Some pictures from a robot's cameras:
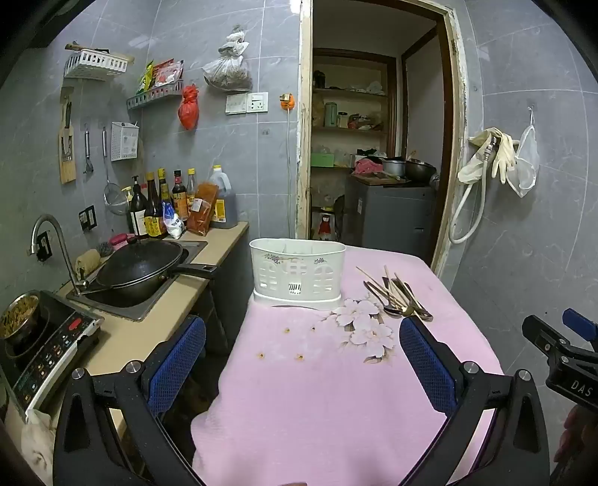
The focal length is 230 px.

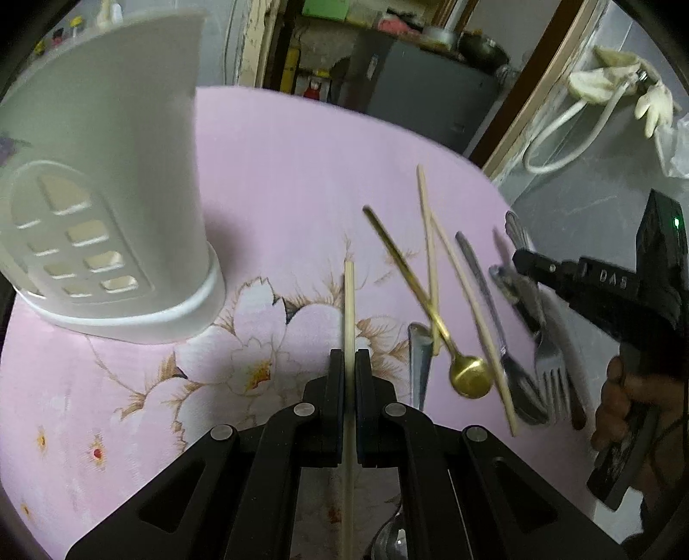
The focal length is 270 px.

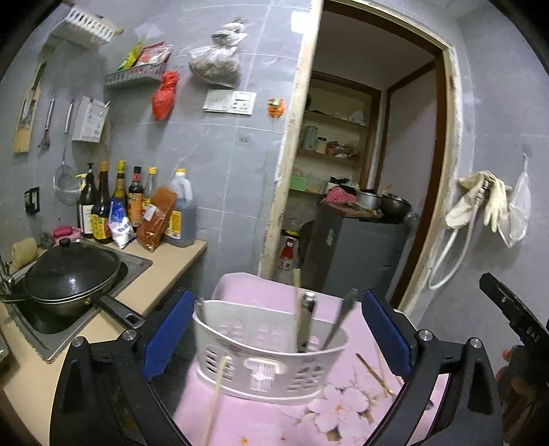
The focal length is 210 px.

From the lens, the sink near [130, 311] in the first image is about 40.7 cm away.
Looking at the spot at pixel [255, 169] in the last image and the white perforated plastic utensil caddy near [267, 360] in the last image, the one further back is the spot at pixel [255, 169] in the last image.
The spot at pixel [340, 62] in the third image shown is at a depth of 147.7 cm.
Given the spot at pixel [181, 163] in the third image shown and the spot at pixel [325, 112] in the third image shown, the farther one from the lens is the spot at pixel [325, 112] in the third image shown.
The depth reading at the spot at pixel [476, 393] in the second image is 13.9 cm.
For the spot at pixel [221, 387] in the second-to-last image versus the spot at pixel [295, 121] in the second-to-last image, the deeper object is the spot at pixel [295, 121] in the second-to-last image.
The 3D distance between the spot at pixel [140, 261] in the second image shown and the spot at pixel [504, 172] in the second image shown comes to 85.7 cm.
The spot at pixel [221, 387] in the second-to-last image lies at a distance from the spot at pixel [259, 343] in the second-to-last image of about 2.8 cm.
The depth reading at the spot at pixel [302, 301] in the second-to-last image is 14.1 cm.
